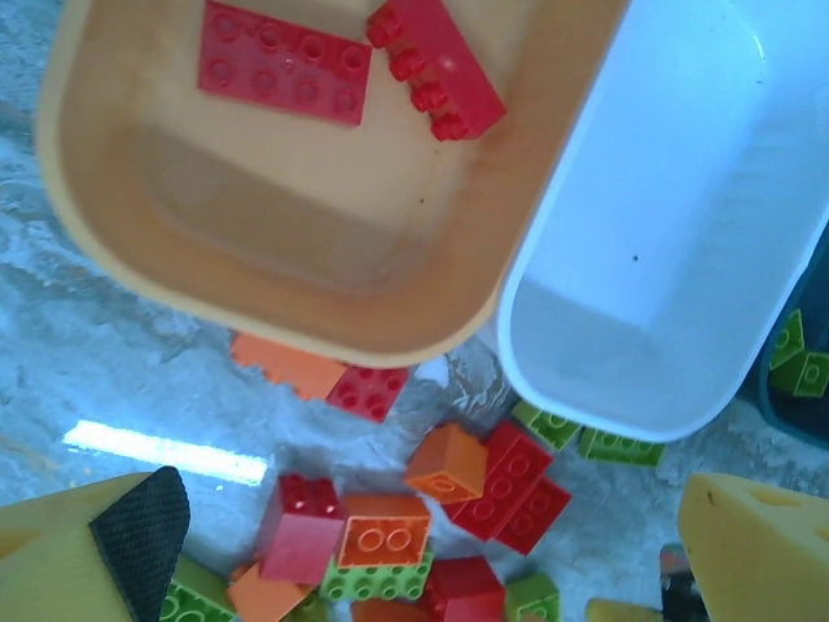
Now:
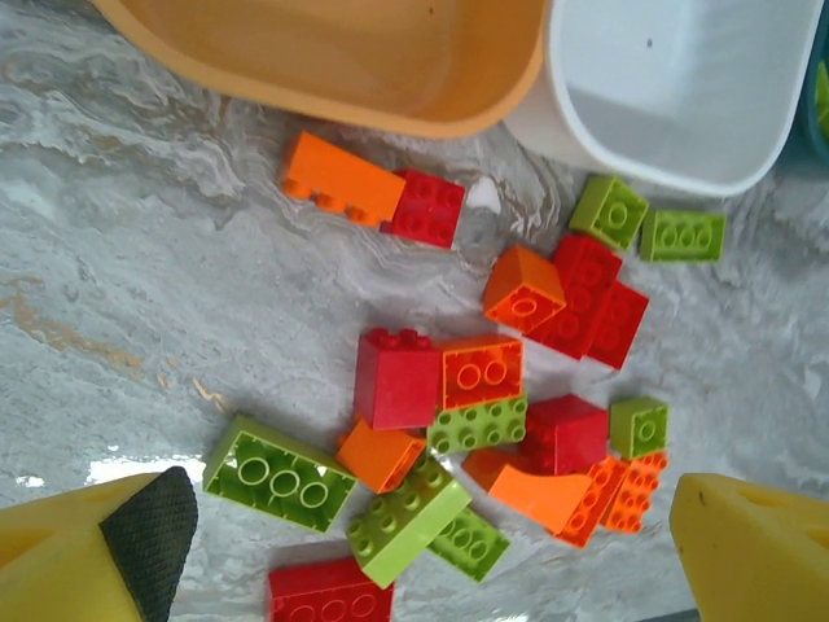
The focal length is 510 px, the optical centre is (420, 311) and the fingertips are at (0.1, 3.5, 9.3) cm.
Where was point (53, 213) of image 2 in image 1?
[7, 324]
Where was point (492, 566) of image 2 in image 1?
out of view
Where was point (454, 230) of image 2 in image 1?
[390, 405]
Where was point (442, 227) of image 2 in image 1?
[377, 405]
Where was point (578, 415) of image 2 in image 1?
[474, 591]
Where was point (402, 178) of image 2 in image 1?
[343, 365]
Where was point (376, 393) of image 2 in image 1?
[272, 547]
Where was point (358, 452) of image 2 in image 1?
[245, 594]
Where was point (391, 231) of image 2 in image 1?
[327, 399]
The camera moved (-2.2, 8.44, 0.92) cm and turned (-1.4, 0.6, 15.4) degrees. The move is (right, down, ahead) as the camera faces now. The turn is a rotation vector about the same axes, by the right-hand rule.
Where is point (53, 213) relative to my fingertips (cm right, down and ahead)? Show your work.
In image 1: (7, 324)
Lens distortion: small
Corrected for the turn = (7, 324) rotated by (1.4, -0.6, -15.4) degrees = (16, 422)
Shift in y = 422 - 213 = 209 px
Pixels from centre = 422 - 311 = 111 px
Depth = (focal length * move down - pixels from centre * move ahead) / shift = (510 * 8.44 - 111 * 0.92) / 209 = (4304.4 - 102.12) / 209 = 4202.28 / 209 = 20.1 cm
Right of the camera: about -14.7 cm
Down from the camera: about -3.9 cm
From the fingertips = (right, down, depth) - fingertips = (-14.7, -3.9, 20.1) - (0.1, 3.5, 9.3) = (-14.8, -7.4, 10.8) cm
Would closing now pinch that exact spot? no
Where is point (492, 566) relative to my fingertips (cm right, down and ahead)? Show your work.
In image 1: out of view, so can't triangulate
Estimated depth: about 30.4 cm
Right of the camera = (x - centre x) * depth / focal length = (492 - 420) * 30.4 / 510 = 4.3 cm
Down from the camera = (y - centre y) * depth / focal length = (566 - 311) * 30.4 / 510 = 15.2 cm
From the fingertips = (right, down, depth) - fingertips = (4.3, 15.2, 30.4) - (0.1, 3.5, 9.3) = (4.2, 11.7, 21.1) cm
Would closing now pinch that exact spot? no
